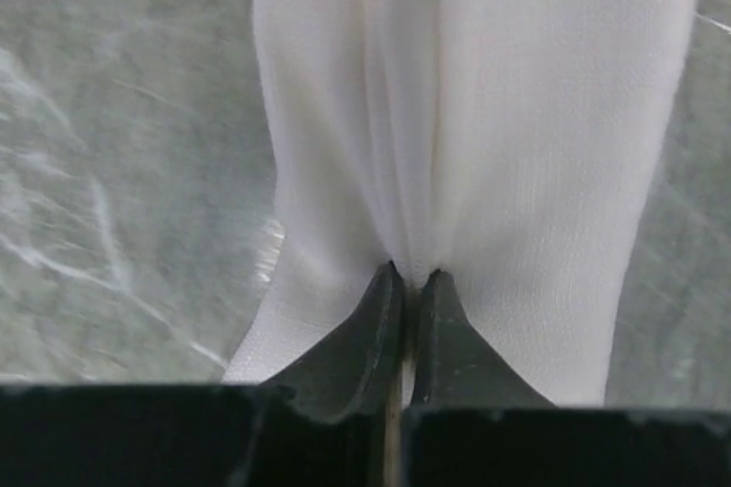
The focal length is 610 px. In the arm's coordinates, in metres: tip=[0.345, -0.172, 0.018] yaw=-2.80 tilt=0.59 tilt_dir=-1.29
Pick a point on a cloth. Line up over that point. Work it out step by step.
Cloth: pixel (474, 21)
Where the gripper would land: (422, 272)
Error right in the image ≈ 0.012 m
Error up in the image ≈ 0.061 m
Image right, in the arm's axes = (cos(yaw), sin(yaw)) = (cos(-2.80), sin(-2.80)) = (-0.942, -0.335)
Image up, in the arm's axes = (-sin(yaw), cos(yaw)) = (0.335, -0.942)
Move = error right · image right + error up · image up = 0.012 · (-0.942, -0.335) + 0.061 · (0.335, -0.942) = (0.009, -0.061) m
New position = tip + move = (0.345, -0.172) + (0.009, -0.061) = (0.354, -0.233) m
Distance to move = √(0.009² + (-0.061)²) = 0.062 m
Lined up before the move (within 0.02 m)? 0.062 ≥ 0.02, so no
